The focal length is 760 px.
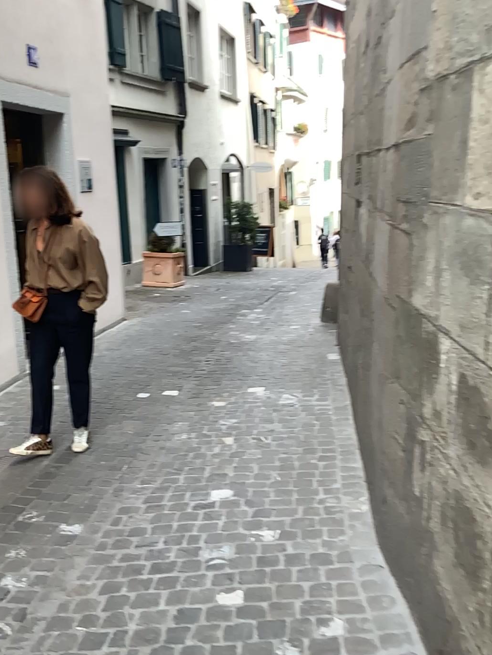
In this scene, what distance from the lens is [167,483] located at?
3.86 m

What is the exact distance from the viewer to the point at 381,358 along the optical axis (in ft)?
9.38

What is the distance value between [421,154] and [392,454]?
1060mm

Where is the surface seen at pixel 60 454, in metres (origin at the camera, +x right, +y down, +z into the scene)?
(-1.03, 0.70, 4.23)

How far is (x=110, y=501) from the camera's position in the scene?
3.67 metres

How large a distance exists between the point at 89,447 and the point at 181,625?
1968 mm

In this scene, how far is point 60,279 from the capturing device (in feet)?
13.6

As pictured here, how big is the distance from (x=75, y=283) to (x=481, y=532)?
9.35 feet

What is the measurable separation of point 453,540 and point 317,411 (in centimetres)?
289

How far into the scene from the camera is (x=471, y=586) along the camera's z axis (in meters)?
1.93

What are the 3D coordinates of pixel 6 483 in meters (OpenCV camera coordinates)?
(-1.21, 0.79, 3.87)

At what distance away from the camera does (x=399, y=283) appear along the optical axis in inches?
106

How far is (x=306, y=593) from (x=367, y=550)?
1.31 ft

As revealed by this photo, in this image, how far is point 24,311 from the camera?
13.8ft

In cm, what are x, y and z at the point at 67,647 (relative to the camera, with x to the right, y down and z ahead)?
(-59, 106, 253)

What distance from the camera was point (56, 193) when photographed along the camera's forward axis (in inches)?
167

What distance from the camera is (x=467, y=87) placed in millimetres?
1922
